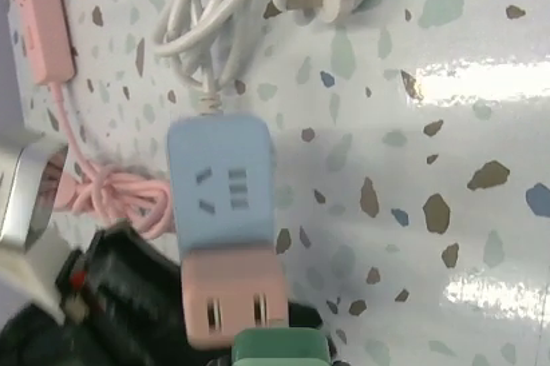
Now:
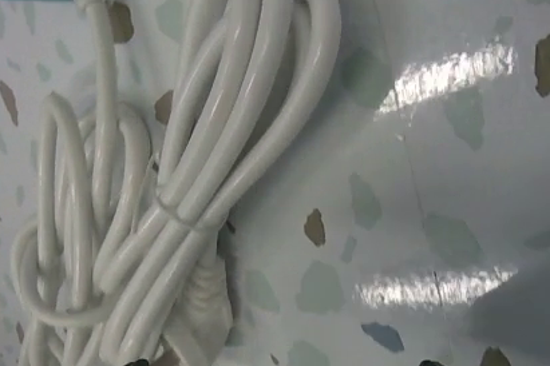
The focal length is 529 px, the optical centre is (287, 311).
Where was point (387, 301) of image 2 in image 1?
out of view
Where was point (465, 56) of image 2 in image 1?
out of view
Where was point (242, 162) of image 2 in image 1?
out of view
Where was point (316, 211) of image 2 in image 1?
out of view
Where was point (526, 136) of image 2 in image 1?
out of view
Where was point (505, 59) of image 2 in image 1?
out of view
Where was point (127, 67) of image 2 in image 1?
out of view
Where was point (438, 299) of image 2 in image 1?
out of view
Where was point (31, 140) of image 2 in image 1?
out of view
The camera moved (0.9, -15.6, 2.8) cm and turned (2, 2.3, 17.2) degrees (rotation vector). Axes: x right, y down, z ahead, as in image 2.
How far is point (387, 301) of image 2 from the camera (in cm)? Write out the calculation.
Same point in image 1: out of view, so can't triangulate
Depth ≈ 17.0 cm
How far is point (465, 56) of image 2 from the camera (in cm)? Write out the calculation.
Same point in image 1: out of view, so can't triangulate
Depth ≈ 12.6 cm
